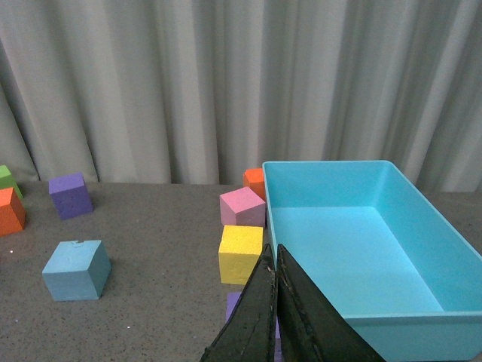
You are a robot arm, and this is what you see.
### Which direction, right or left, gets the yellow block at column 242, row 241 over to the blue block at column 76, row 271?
left

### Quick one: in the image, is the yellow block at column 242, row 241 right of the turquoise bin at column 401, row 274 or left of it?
left

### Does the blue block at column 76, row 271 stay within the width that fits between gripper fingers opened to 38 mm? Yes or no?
no

